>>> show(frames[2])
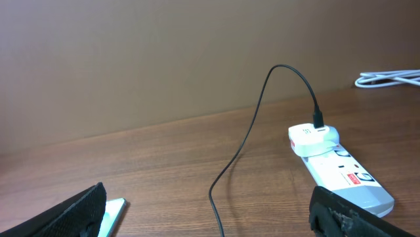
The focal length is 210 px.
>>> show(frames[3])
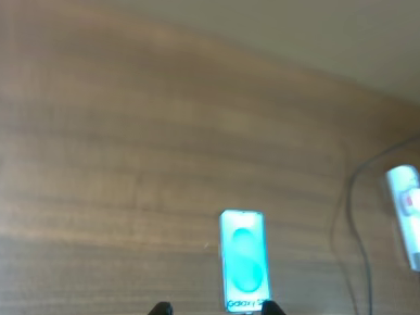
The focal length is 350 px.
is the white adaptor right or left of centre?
right
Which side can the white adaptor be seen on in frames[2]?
right
